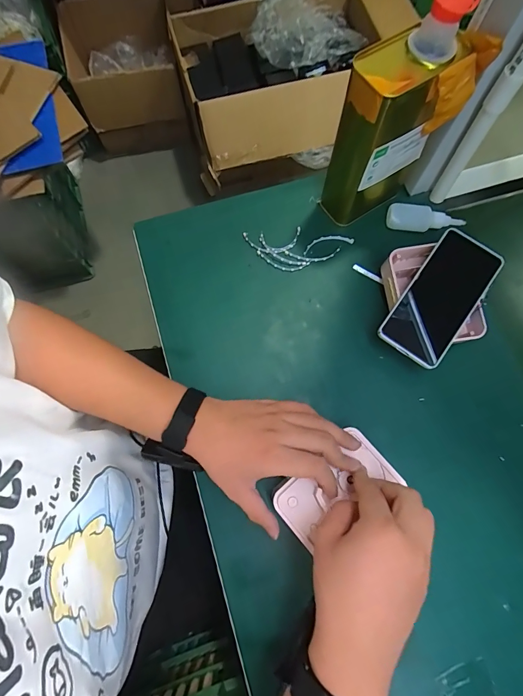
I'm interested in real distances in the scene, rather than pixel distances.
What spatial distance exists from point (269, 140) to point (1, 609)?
3.821 feet

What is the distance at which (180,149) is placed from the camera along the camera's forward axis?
1433 mm

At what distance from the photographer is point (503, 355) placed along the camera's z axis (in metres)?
0.475

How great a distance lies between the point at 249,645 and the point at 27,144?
42.09 inches

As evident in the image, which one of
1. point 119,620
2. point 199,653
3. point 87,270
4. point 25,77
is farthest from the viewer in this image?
point 87,270

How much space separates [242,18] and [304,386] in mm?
1309

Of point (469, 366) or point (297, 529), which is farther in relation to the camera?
point (469, 366)

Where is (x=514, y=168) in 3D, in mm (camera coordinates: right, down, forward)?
(455, -323, 633)

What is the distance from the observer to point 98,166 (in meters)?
1.433

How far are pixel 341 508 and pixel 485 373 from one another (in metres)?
0.288

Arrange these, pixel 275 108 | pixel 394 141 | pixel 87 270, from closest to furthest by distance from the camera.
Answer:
1. pixel 394 141
2. pixel 275 108
3. pixel 87 270

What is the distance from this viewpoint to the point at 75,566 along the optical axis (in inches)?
11.62

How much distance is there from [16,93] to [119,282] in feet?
1.849

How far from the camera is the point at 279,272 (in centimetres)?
49.6

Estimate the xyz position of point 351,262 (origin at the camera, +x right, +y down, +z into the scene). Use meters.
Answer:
(0.126, -0.120, 0.497)

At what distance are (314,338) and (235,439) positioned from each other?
184 millimetres

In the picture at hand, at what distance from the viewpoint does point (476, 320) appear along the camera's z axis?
430 millimetres

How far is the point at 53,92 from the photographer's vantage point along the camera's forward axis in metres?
0.868

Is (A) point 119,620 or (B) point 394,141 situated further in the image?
(B) point 394,141

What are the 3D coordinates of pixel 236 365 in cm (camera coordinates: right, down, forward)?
(-3.4, 2.4, 47.6)

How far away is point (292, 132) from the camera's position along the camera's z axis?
1053mm

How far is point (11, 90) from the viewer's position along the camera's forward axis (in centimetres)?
86.2

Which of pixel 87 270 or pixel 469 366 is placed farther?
pixel 87 270
